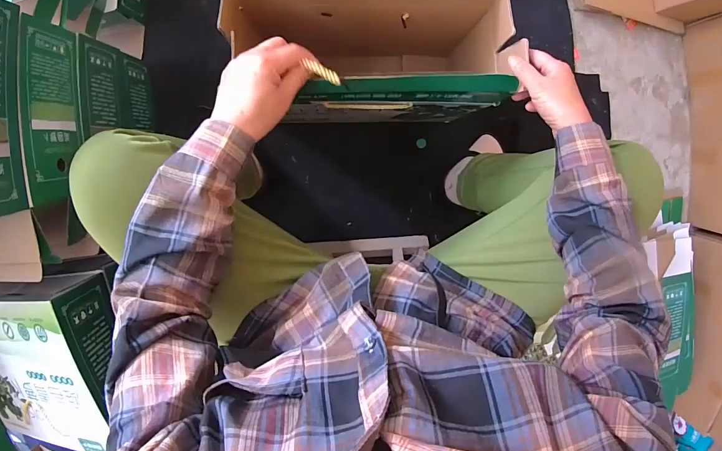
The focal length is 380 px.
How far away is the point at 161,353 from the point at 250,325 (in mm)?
147

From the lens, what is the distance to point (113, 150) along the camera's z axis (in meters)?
0.321

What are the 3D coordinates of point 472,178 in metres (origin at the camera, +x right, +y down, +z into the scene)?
(0.185, -0.075, 0.616)

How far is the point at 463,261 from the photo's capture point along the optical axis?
1.488 ft

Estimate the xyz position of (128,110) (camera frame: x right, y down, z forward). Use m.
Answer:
(-0.433, -0.197, 0.590)

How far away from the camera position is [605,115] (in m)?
0.745

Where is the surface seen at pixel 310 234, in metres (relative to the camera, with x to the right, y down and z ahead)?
(-0.103, 0.020, 0.776)

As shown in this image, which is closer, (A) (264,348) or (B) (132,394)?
(B) (132,394)

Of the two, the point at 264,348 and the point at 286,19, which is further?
the point at 286,19

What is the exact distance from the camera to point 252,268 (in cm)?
42.3

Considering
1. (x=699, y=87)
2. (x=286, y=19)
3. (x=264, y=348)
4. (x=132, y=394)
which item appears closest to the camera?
(x=132, y=394)

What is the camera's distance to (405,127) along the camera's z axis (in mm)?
737

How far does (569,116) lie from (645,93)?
67.8cm

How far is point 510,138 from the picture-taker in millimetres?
740

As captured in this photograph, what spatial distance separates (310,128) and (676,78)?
0.999 metres

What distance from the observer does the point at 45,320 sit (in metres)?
0.349

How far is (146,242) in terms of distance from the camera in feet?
0.990

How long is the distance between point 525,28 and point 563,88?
50.1 centimetres

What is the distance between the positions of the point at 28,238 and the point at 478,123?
0.799 meters

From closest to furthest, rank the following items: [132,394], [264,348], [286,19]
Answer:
[132,394] → [264,348] → [286,19]

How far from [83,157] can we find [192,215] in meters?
0.149

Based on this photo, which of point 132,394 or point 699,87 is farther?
point 699,87

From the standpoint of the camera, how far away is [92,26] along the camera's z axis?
0.530 meters
